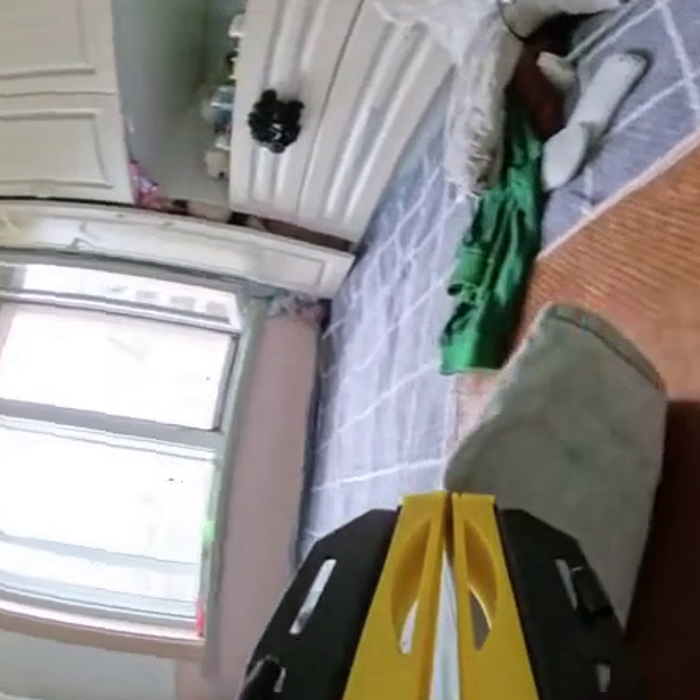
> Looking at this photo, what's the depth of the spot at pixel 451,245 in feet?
Around 3.5 feet.
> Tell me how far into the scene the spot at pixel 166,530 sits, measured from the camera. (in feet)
Around 8.2 feet.
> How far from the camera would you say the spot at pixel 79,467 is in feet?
Around 8.4 feet.
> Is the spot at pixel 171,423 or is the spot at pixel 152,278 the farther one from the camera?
The spot at pixel 171,423.
